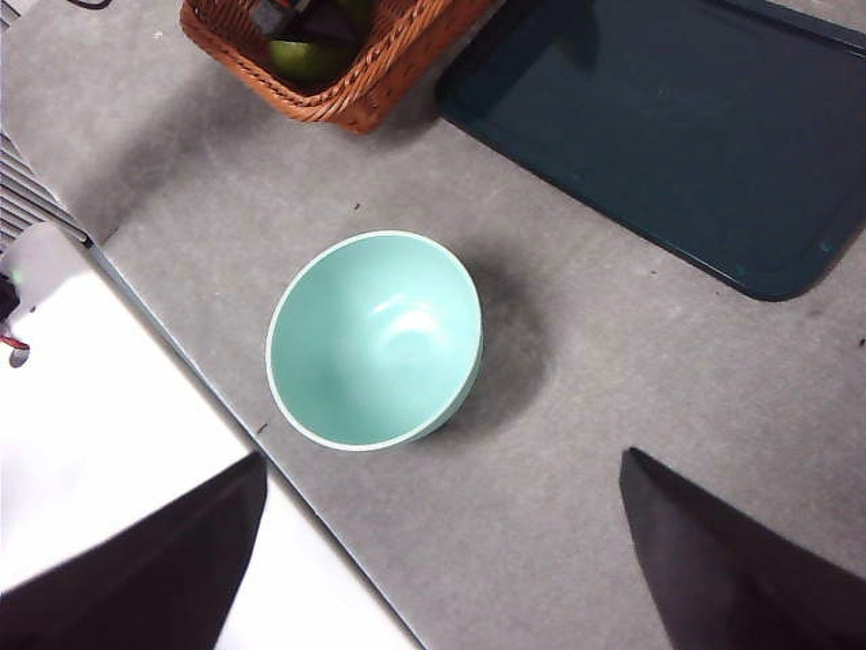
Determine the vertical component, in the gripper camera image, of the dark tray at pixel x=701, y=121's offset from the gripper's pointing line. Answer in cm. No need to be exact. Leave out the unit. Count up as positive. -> +5
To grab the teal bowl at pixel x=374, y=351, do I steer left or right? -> left
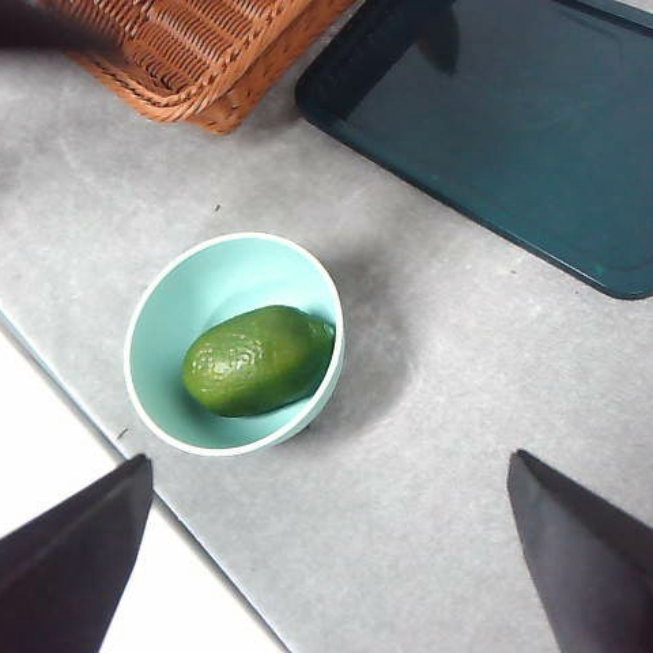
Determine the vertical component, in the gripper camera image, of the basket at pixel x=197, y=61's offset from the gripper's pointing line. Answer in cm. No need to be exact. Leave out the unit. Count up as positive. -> +9
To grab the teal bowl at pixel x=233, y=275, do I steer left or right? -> left
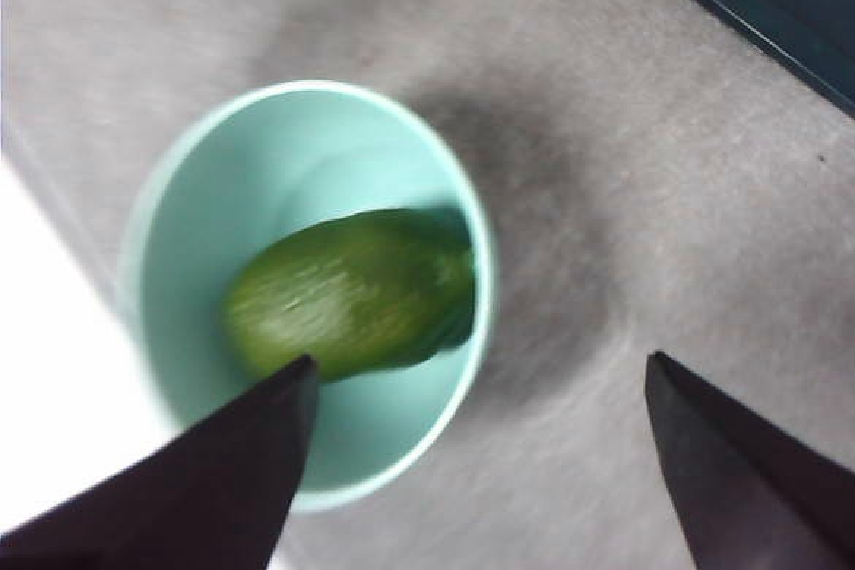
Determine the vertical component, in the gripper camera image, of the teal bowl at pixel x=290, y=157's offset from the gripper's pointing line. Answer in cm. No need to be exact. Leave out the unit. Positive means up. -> +1
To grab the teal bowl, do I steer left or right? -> left
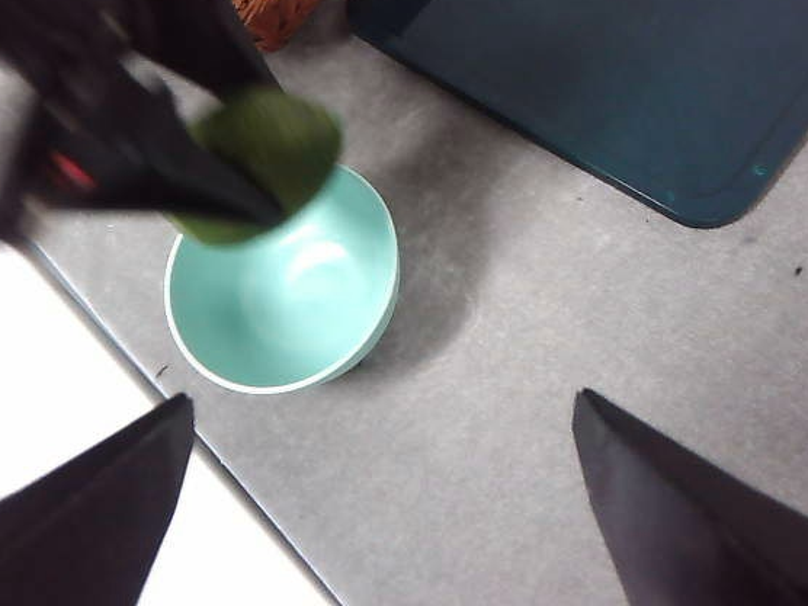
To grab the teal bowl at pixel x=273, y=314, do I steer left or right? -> left
